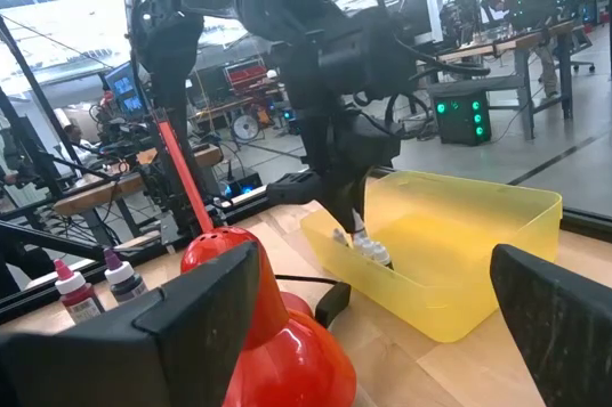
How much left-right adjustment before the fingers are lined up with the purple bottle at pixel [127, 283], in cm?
left by 26.3 cm
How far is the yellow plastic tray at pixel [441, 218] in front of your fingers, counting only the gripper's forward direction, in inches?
14.7 in
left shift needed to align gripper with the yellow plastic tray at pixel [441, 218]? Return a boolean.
false
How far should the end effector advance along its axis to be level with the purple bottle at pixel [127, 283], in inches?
10.8 in
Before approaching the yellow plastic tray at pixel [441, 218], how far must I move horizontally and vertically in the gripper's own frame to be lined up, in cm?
right by 12.3 cm, down by 13.8 cm
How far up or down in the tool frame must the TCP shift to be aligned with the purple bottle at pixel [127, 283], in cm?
down by 17.9 cm
